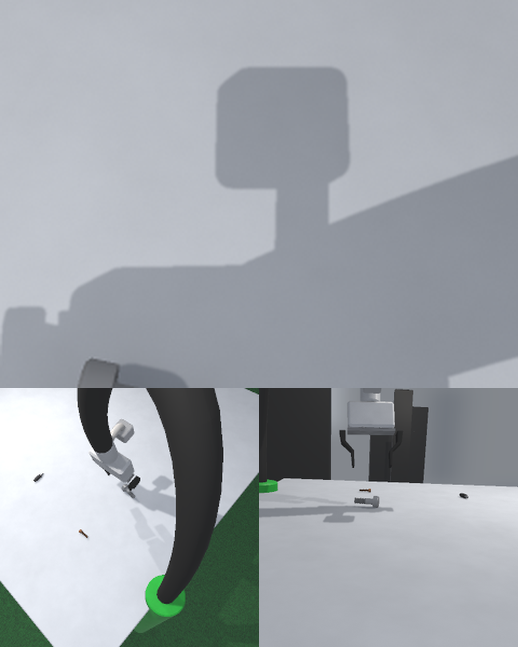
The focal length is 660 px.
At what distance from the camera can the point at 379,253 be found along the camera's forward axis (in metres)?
0.24

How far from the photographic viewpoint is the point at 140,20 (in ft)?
0.86

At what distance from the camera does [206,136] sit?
24.7 centimetres

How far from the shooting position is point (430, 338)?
23.0cm

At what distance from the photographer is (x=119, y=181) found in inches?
9.23

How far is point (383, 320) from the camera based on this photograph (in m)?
0.23

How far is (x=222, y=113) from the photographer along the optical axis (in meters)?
0.25

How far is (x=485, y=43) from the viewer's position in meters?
0.28

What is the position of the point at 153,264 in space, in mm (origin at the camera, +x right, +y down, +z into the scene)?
(-36, 24, 224)

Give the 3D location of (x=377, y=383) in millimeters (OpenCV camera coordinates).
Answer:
(37, 61, 221)

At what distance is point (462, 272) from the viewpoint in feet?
0.79

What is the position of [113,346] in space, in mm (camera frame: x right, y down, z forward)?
(-47, 50, 211)
